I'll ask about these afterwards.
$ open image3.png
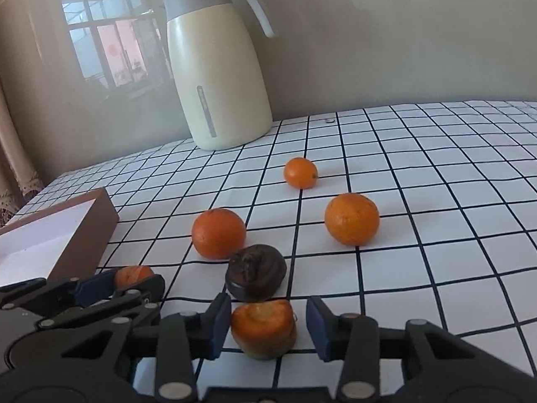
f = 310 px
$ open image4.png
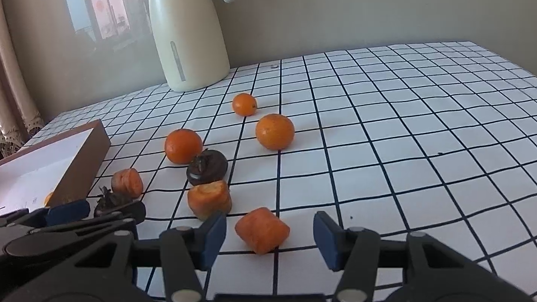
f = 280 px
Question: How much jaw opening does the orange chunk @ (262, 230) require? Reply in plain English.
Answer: I'd put it at 31mm.

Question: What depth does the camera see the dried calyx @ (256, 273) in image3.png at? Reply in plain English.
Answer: Its depth is about 192mm.

